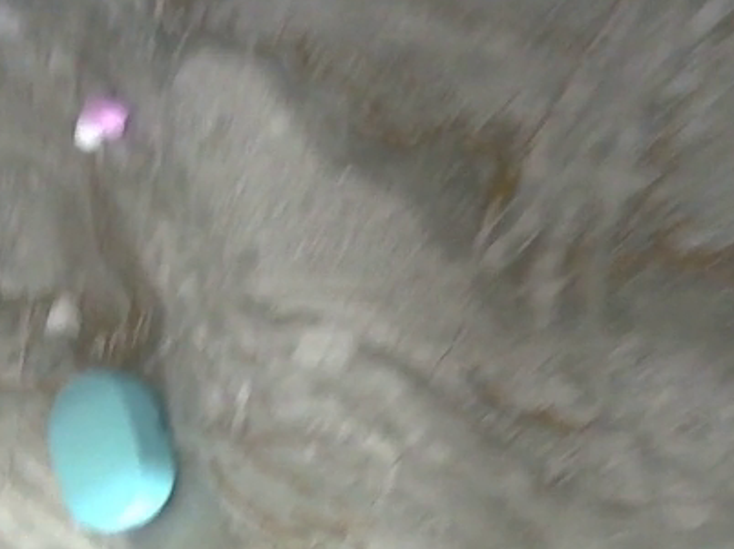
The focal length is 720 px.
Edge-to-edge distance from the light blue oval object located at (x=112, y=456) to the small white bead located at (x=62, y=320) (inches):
1.7
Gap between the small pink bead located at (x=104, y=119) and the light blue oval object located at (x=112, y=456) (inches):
4.5
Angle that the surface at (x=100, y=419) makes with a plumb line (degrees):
86
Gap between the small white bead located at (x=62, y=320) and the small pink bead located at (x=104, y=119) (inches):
2.7
